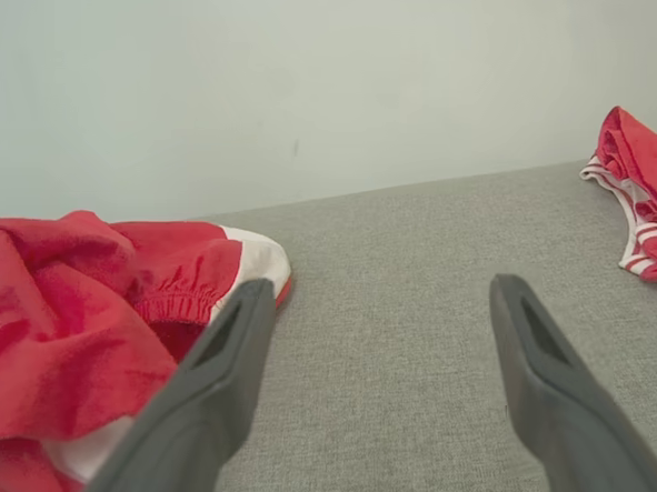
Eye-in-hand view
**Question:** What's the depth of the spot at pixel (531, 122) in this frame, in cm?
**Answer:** It's roughly 59.2 cm from the lens.

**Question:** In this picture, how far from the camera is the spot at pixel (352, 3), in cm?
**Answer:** Close to 56.6 cm.

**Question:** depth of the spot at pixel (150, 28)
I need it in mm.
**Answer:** Depth: 605 mm.

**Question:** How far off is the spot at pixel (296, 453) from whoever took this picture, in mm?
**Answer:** Its depth is about 234 mm.

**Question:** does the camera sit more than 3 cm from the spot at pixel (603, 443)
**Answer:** yep

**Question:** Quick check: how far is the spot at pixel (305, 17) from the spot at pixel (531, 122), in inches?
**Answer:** That's roughly 10.5 in.

